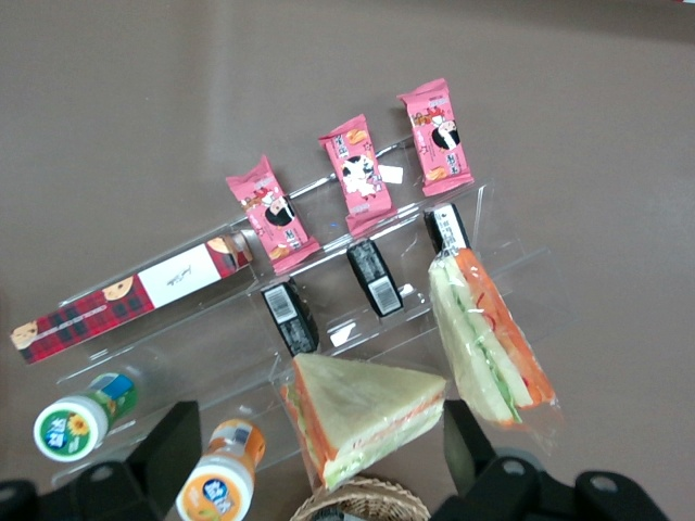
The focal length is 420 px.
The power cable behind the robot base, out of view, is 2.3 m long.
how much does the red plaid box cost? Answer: Can't tell the price of the red plaid box from the photo.
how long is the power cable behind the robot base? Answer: The power cable is 2.3 m long.
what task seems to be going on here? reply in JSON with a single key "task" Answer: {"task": "picking or arranging packaged food items on a clear tiered display rack"}
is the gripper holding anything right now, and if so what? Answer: No, the black fingers are open and don't appear to be holding anything.
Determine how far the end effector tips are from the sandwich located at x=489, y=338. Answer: 209 mm.
